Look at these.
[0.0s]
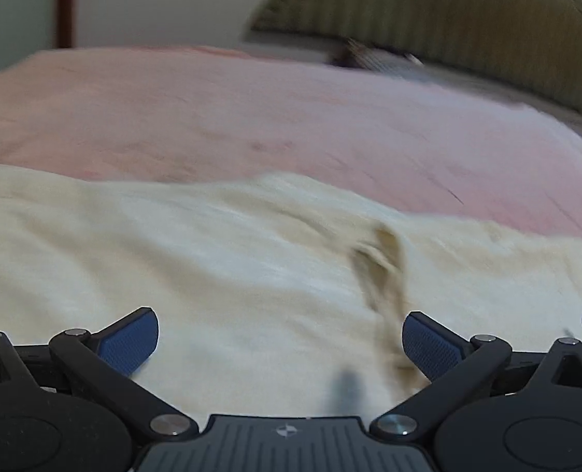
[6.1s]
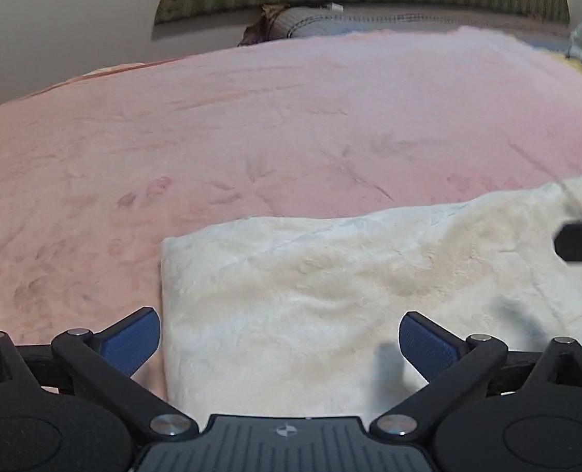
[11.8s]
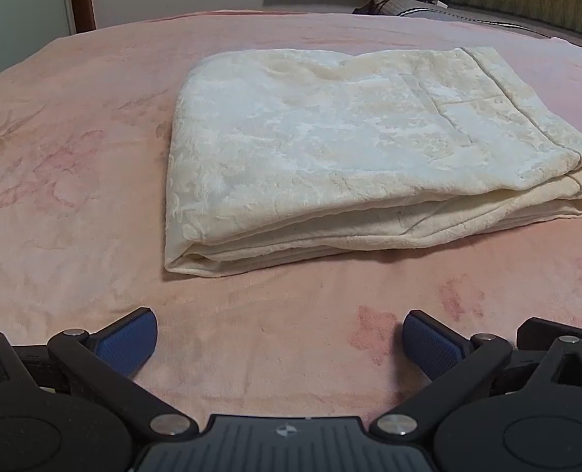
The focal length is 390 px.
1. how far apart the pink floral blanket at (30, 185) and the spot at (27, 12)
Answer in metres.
1.142 meters
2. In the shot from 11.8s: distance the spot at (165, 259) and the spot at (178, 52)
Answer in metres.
0.360 meters
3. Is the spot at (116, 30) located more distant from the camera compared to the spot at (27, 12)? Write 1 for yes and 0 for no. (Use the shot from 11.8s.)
0
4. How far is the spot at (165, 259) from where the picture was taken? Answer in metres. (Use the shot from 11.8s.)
0.153 meters
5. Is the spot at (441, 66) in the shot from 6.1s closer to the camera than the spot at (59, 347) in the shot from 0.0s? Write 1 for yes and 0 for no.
0
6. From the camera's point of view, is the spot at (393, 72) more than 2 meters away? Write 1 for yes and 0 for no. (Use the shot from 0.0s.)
0
